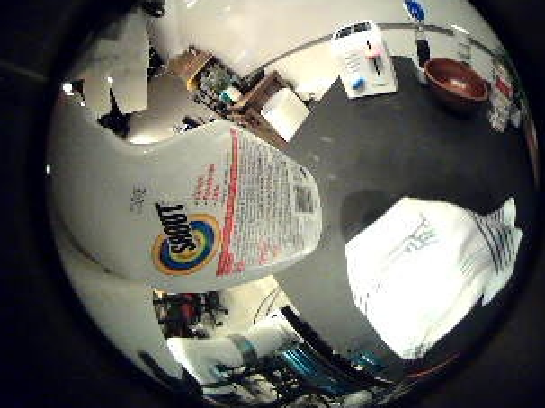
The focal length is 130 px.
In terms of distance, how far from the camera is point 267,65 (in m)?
0.77

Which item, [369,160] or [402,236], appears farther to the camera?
[369,160]

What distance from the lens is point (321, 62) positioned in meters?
0.48

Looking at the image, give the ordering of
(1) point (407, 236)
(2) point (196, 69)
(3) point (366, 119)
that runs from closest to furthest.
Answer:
(1) point (407, 236), (3) point (366, 119), (2) point (196, 69)

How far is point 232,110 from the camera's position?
3.638ft

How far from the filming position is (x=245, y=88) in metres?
0.89

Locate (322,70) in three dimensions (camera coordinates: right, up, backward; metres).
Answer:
(0.295, 0.818, -0.538)

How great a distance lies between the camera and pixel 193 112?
3728 millimetres

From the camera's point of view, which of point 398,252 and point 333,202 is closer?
point 398,252

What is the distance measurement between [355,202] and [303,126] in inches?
12.70

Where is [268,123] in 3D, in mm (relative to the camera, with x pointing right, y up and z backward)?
(-43, 621, -930)

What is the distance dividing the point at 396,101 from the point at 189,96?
5.73m

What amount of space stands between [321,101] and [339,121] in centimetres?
15.4

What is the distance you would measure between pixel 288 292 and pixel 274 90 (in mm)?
1223

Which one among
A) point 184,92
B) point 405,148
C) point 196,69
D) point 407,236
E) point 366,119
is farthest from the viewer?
point 184,92

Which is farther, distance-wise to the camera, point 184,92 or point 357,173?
point 184,92

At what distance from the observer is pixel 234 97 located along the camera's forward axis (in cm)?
93.4

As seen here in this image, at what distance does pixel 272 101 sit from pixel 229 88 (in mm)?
439

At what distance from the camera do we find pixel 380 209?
206 mm

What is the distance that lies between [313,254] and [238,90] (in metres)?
1.31

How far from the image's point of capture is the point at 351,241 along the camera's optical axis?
0.740 feet

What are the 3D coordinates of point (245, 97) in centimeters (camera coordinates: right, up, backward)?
(-24.7, 82.3, -86.3)

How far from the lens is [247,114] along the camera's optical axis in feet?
2.98
